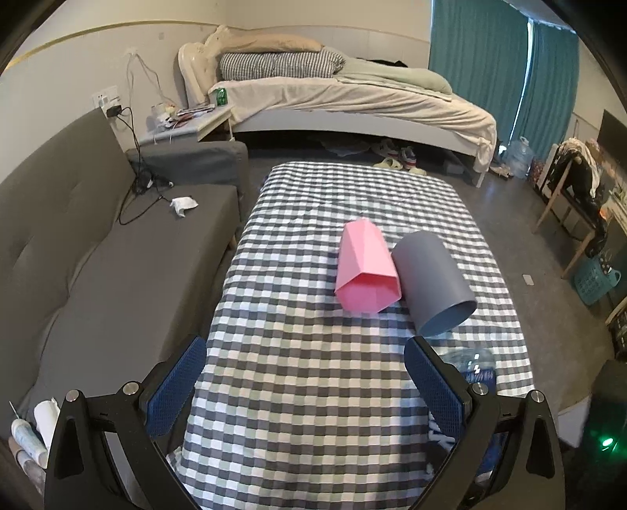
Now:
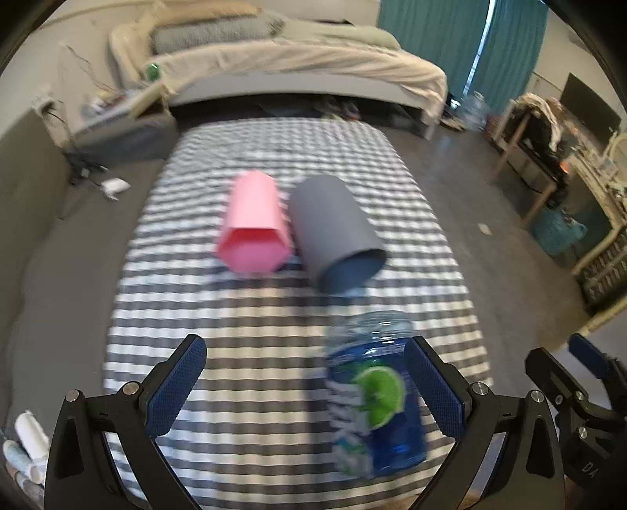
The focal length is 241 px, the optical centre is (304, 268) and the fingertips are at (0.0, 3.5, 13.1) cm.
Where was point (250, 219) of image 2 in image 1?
[375, 266]
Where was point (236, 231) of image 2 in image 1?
[359, 275]
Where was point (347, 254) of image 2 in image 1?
[454, 304]
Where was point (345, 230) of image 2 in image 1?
[448, 283]
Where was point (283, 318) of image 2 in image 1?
[386, 355]
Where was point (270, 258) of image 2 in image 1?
[381, 301]
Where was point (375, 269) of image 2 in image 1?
[465, 317]
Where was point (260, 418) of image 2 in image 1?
[361, 441]
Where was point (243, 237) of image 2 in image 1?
[361, 280]
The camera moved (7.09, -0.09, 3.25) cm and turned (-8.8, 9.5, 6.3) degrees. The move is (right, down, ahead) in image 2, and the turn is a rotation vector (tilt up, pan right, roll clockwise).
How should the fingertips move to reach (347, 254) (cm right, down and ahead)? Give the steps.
In image 1: (454, 304)
Lens distortion: too large to triangulate
Depth by eye ~ 17.1 cm
Right of the camera = (x - centre x) * depth / focal length = (347 - 304) * 17.1 / 241 = 3.1 cm
Down from the camera = (y - centre y) * depth / focal length = (254 - 268) * 17.1 / 241 = -1.0 cm
Offset = (right, down, depth) - fingertips = (3.1, -1.0, 17.1) - (0.0, 3.5, 13.1) = (3.1, -4.5, 4.0) cm
Between the fingers? no
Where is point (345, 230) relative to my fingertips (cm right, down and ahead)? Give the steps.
In image 1: (448, 283)
Lens distortion: too large to triangulate
Depth by eye ~ 18.2 cm
Right of the camera = (x - centre x) * depth / focal length = (345 - 304) * 18.2 / 241 = 3.1 cm
Down from the camera = (y - centre y) * depth / focal length = (230 - 268) * 18.2 / 241 = -2.9 cm
Offset = (right, down, depth) - fingertips = (3.1, -2.9, 18.2) - (0.0, 3.5, 13.1) = (3.1, -6.4, 5.1) cm
Between the fingers? no
